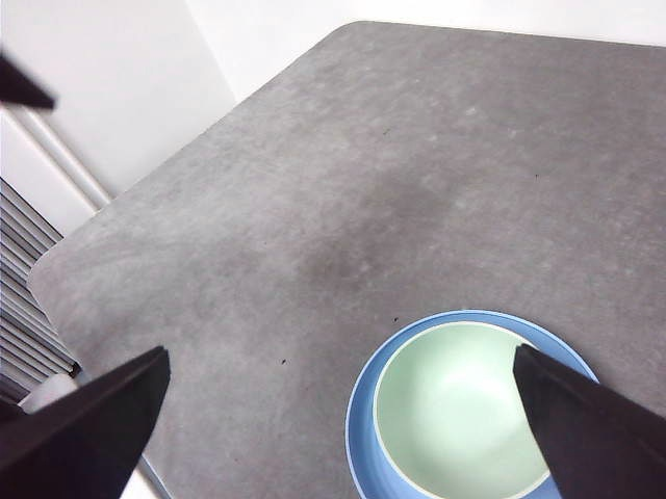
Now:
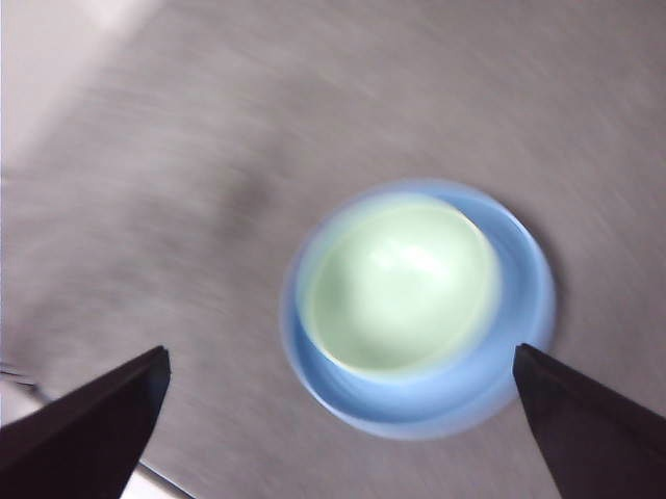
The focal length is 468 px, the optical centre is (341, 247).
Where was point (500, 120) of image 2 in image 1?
[592, 273]
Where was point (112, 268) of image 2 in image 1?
[194, 302]
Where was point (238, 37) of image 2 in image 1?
[360, 133]
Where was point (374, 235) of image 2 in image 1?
[449, 347]
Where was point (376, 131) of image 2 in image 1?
[468, 249]
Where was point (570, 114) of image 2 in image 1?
[663, 288]
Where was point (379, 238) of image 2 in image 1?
[453, 351]
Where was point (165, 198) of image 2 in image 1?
[259, 253]
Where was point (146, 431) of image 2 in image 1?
on the gripper
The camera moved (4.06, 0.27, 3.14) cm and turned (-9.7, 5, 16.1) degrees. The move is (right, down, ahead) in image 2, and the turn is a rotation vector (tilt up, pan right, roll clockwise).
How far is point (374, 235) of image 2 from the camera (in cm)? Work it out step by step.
In image 1: (449, 347)
Lens distortion: small
With the camera's turn undone = (449, 347) rotated by (9.7, -5, -16.1) degrees = (417, 239)
Disparity in x = 417 - 374 = 43 px
Pixels from centre = 417 - 341 = 76 px
Depth = (focal length × move right - pixels from centre × move ahead) / disparity = (468 × 4.06 - 76 × 3.14) / 43 = (1900.08 - 238.64) / 43 = 1661.44 / 43 = 38.6 cm
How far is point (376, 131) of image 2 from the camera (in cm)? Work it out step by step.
In image 1: (468, 249)
Lens distortion: small
With the camera's turn undone = (468, 249) rotated by (9.7, -5, -16.1) degrees = (412, 141)
Disparity in x = 412 - 376 = 36 px
Pixels from centre = 412 - 341 = 71 px
Depth = (focal length × move right - pixels from centre × move ahead) / disparity = (468 × 4.06 - 71 × 3.14) / 36 = (1900.08 - 222.94) / 36 = 1677.14 / 36 = 46.6 cm
